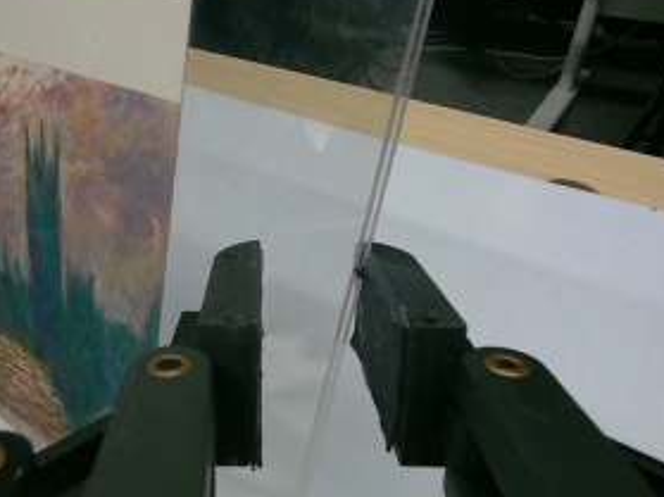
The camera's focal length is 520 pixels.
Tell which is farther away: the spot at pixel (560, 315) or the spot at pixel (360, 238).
Probably the spot at pixel (560, 315).
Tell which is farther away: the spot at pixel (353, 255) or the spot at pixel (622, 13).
Probably the spot at pixel (622, 13).
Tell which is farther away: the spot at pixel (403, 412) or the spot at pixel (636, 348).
Probably the spot at pixel (636, 348).
